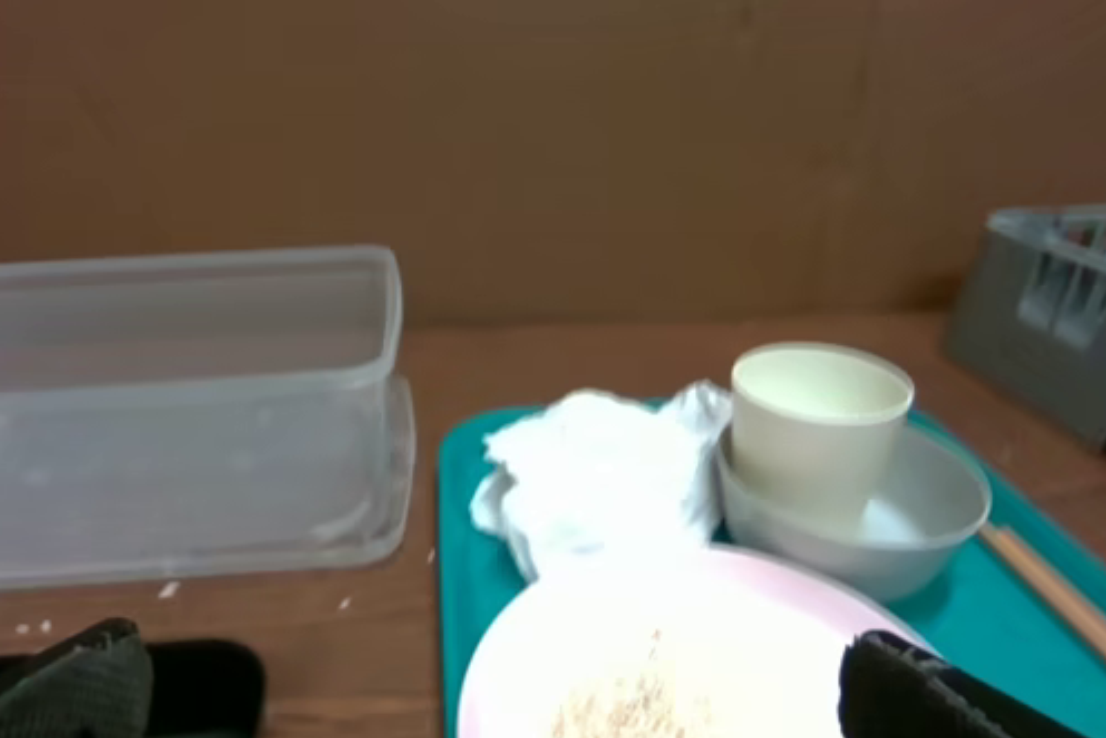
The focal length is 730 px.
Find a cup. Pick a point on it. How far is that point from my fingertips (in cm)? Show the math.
Where the fingertips would meet: pixel (493, 659), depth ≈ 9.5 cm
Cup: pixel (797, 458), depth ≈ 31.6 cm
Forward = object depth − fingertip depth = 31.6 − 9.5 = 22.1 cm
Right of the fingertips ≈ 13.0 cm
Down from the fingertips ≈ -0.9 cm
Distance = √(forward² + right² + down²) = √(22.1² + 13.0² + (-0.9)²) = 25.7 cm
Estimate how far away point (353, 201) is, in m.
0.574
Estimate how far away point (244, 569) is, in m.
0.359
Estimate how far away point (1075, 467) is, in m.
0.433
